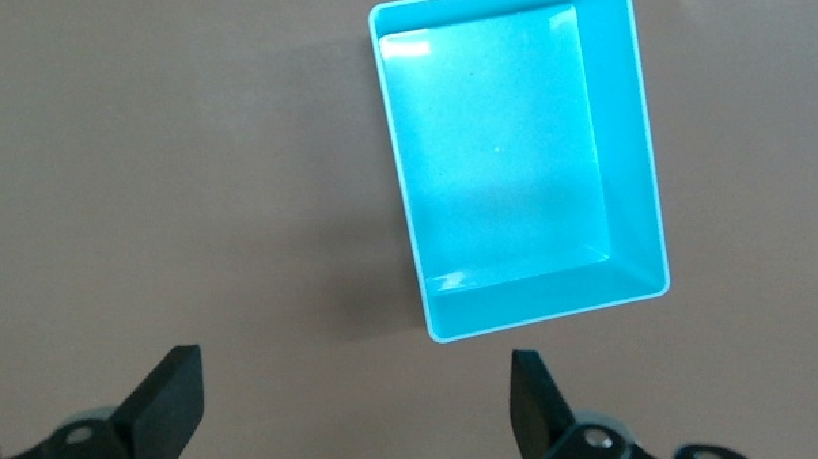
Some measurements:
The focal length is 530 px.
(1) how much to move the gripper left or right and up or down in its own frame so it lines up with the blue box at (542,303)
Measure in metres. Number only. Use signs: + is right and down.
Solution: [+0.162, +0.115]
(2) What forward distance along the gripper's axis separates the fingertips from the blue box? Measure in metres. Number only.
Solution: 0.354
